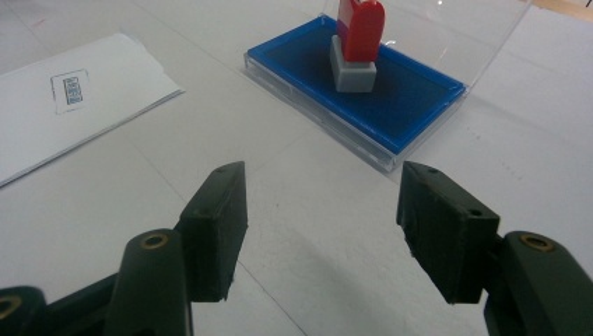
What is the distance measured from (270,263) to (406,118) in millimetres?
118

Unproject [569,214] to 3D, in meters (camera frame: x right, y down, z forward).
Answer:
(0.152, 0.026, 0.167)

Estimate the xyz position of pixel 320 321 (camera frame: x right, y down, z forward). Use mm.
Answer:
(11, 66, 130)

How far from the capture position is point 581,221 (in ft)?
0.540

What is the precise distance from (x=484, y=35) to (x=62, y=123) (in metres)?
0.347

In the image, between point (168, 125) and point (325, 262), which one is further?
point (168, 125)

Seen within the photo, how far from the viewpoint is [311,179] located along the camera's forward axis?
6.90 inches

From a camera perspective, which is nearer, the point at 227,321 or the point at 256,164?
the point at 227,321

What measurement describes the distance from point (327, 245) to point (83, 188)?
0.137 metres

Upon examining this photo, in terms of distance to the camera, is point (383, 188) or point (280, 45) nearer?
point (383, 188)

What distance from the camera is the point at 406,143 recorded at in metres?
0.173

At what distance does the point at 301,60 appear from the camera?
219 mm

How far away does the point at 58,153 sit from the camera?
7.07 inches

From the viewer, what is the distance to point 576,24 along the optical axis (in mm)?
294

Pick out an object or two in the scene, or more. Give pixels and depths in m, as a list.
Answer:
- small printed label (69,105): 0.206 m
- red-and-grey stamp (358,42): 0.176 m

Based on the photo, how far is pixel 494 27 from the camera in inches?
11.30

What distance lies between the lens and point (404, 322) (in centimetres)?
13.1

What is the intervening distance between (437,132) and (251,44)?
16.7 centimetres
